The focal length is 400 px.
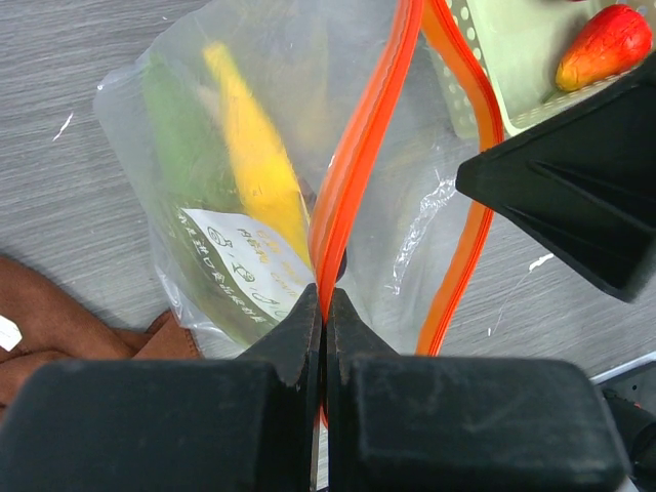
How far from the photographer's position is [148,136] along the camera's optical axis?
0.314 meters

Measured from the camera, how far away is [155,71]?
1.015 ft

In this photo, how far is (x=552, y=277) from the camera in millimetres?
425

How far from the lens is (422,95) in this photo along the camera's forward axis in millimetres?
364

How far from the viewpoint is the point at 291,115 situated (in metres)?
0.337

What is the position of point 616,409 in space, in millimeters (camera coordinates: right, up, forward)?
(305, -171, 421)

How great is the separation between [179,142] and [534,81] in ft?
1.097

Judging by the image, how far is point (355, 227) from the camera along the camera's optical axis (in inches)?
14.36

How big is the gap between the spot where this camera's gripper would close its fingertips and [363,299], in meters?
0.231

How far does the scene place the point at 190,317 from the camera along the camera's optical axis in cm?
33.4

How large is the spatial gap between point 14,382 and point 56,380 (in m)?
0.331

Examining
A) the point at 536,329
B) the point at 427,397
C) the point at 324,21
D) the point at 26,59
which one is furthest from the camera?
the point at 536,329

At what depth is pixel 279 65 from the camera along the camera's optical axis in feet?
1.088

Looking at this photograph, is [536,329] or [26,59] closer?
[26,59]

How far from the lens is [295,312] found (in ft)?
0.381

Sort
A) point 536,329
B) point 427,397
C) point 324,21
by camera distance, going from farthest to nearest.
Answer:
point 536,329 > point 324,21 > point 427,397

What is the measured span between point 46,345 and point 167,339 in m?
0.088

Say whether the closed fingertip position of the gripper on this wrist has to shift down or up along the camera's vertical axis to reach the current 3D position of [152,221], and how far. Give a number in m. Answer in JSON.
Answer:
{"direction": "up", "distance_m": 0.038}

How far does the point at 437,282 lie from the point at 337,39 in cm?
23.8

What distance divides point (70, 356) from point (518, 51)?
46.8 cm

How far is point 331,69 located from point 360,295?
0.201 m

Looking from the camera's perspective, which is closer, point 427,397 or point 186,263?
point 427,397

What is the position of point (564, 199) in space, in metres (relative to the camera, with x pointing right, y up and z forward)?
(0.080, 0.016, 0.135)

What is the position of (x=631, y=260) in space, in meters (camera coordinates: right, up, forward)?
(0.093, -0.004, 0.121)

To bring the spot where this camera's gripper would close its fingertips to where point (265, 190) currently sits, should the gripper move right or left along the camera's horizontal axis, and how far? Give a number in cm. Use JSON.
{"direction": "left", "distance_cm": 4.8}

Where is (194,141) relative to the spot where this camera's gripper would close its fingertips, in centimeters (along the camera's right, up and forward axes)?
(-10.5, 10.2, 17.1)

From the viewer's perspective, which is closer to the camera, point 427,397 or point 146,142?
point 427,397
